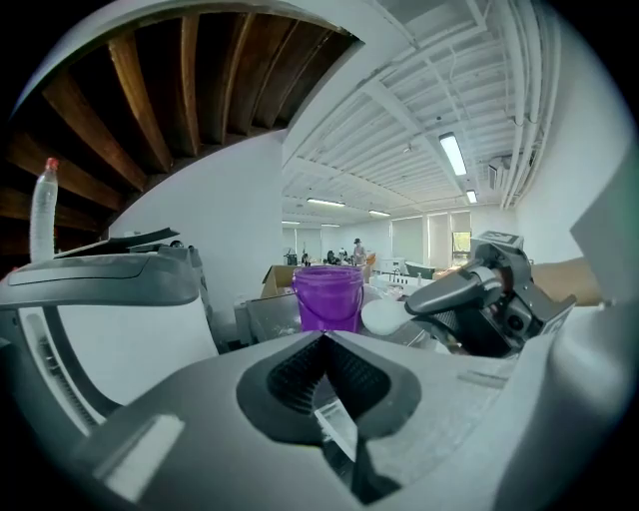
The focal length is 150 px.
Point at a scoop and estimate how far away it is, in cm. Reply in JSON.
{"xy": [390, 315], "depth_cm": 14.4}
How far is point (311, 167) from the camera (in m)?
2.396
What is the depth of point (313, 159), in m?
2.303
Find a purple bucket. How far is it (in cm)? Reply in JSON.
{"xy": [325, 298], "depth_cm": 28.0}
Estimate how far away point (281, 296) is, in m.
0.645
